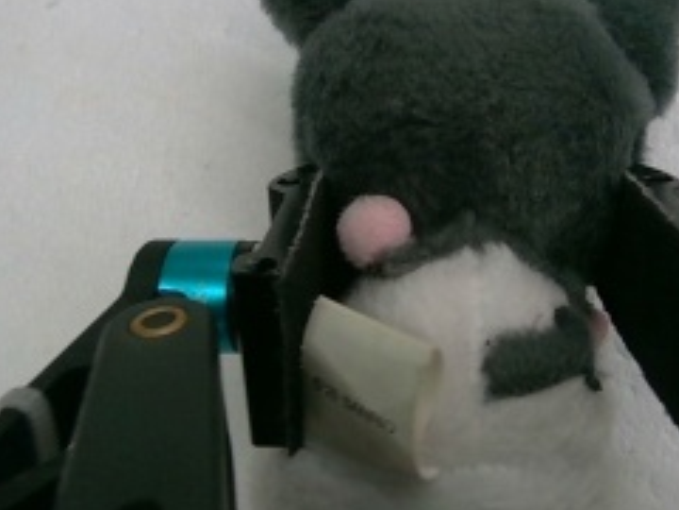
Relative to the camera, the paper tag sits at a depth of 0.07 m.
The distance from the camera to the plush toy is 0.08 m.
